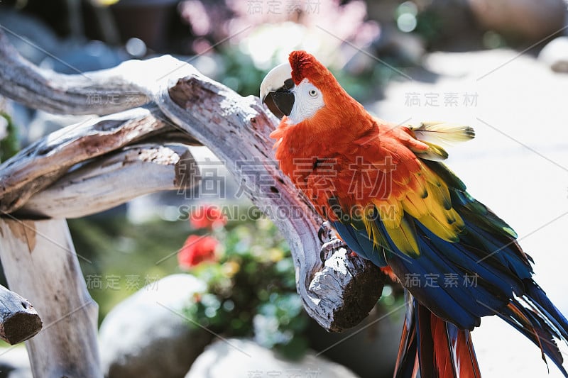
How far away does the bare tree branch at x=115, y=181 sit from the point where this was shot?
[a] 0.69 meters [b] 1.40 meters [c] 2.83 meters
[b] 1.40 meters
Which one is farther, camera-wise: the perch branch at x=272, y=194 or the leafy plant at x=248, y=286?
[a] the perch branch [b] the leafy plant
[b] the leafy plant
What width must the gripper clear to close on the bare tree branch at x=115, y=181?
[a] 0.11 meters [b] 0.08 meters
[b] 0.08 meters
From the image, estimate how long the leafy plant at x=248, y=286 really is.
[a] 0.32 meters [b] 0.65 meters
[a] 0.32 meters
